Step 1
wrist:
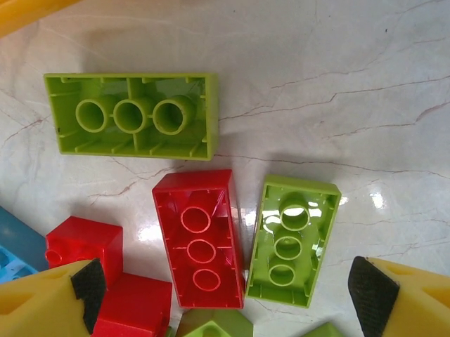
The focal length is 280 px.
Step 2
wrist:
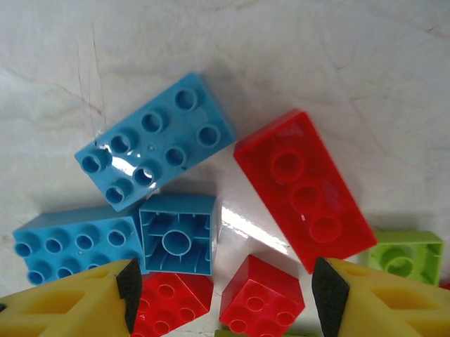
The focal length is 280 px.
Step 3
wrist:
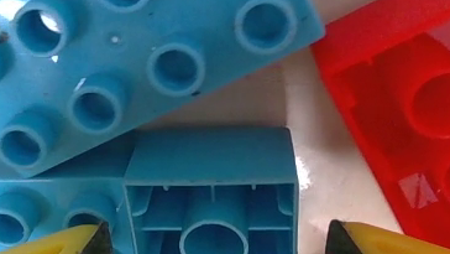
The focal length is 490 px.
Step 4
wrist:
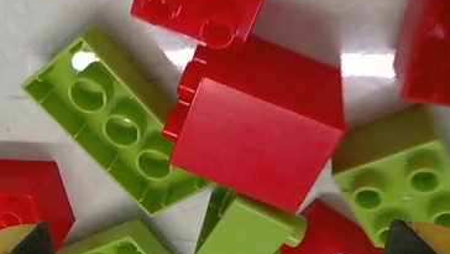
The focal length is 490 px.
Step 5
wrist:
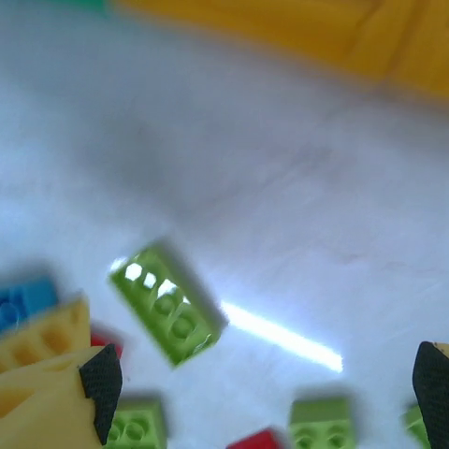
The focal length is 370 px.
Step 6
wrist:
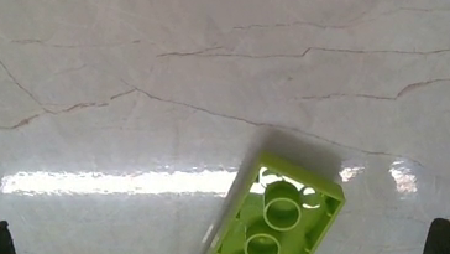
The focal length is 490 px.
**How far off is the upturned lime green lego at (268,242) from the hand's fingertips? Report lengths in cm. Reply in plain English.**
I'd put it at 9.0 cm.

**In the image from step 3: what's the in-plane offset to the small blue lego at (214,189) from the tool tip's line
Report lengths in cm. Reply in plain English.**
You'd go 0.1 cm to the left and 0.9 cm up.

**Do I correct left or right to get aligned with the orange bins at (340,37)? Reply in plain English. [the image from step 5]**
Should be right.

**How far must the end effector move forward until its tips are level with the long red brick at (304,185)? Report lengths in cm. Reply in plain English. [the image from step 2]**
Looks like 2.7 cm.

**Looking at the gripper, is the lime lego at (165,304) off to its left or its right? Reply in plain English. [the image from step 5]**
Left, no doubt.

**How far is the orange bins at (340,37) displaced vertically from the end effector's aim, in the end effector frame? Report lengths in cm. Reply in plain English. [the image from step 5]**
You need 7.5 cm up.

